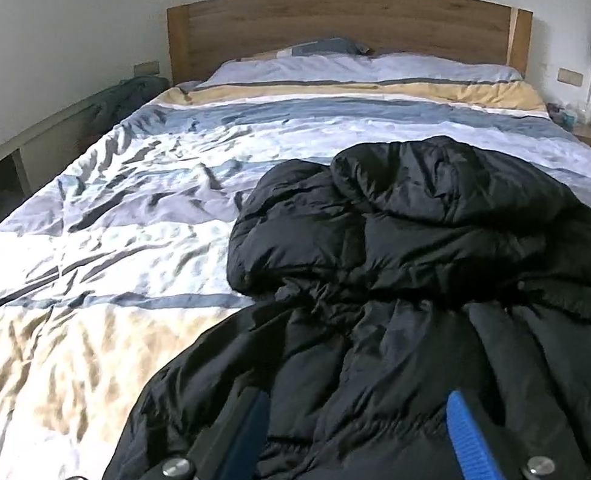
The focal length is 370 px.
**Find the bed and give the pixel.**
column 79, row 276

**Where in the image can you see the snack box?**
I don't see any snack box in this image.

**In this picture, how far from the camera is the surface at column 363, row 84? Tell me briefly.**
The depth is 151.1 centimeters.

**Find a black puffer jacket. Give the pixel, then the depth in centimeters.**
column 425, row 276, 33.6 centimeters

**When you look at this photo, can you tell me which of the two, the surface at column 71, row 130 or the surface at column 452, row 214, is positioned farther away from the camera that took it? Tell me briefly.**
the surface at column 71, row 130

